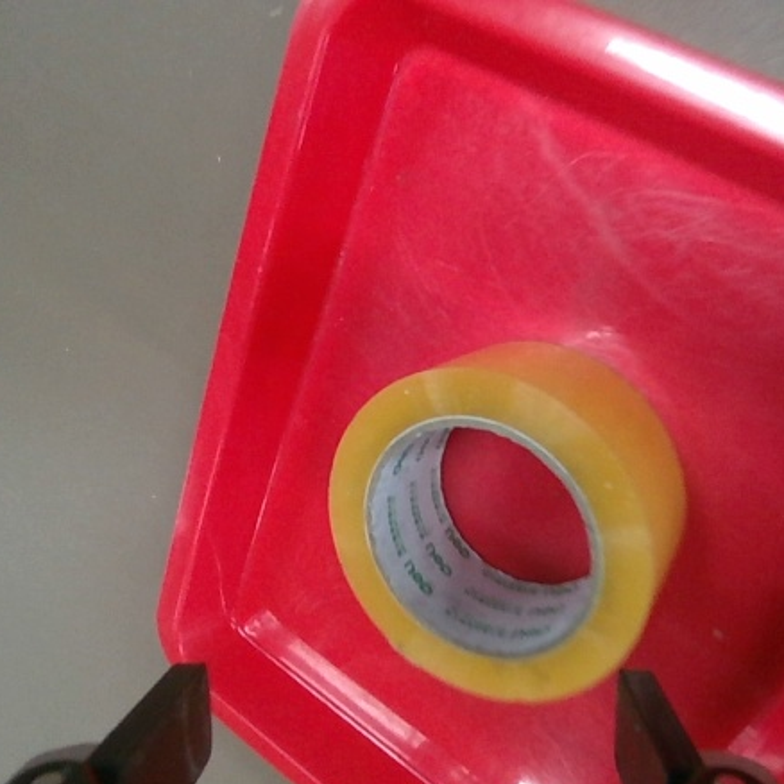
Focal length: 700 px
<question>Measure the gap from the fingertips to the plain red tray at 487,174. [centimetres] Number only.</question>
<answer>16.2</answer>
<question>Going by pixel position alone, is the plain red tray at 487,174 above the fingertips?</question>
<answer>Yes</answer>
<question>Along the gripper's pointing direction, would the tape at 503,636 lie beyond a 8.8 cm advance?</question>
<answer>No</answer>
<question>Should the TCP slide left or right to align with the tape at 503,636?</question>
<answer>right</answer>
